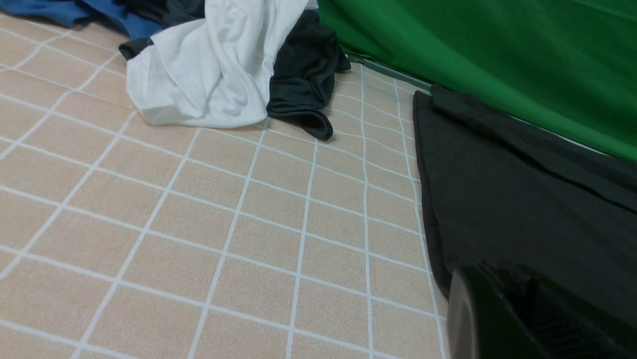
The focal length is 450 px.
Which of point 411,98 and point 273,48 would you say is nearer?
point 273,48

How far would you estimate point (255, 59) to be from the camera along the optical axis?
43.8 cm

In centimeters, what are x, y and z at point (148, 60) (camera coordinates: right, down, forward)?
(-15.2, -11.1, 40.0)

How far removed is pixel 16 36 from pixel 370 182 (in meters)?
0.339

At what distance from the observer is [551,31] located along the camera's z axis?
58.1 centimetres

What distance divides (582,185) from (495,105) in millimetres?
164

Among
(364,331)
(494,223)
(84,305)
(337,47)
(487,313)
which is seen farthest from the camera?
(337,47)

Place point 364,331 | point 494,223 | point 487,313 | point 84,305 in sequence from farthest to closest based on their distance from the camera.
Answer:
point 494,223
point 364,331
point 84,305
point 487,313

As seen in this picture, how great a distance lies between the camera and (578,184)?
0.545m

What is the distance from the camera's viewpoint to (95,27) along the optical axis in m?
0.450

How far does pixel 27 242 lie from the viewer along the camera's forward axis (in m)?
0.255

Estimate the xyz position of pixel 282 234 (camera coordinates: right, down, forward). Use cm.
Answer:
(-2.6, 3.6, 32.3)

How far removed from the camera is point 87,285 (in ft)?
0.809

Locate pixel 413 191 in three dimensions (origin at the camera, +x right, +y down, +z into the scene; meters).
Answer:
(0.088, 0.006, 0.420)

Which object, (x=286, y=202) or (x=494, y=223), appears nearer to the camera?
(x=286, y=202)

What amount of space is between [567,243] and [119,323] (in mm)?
395

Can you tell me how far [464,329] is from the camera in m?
0.101

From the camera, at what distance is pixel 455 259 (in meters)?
0.350

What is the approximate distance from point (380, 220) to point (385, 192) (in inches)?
1.65

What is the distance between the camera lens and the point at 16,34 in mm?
399

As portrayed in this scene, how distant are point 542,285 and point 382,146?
37.1 cm

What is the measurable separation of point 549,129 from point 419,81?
0.207 metres

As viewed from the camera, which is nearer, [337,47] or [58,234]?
[58,234]
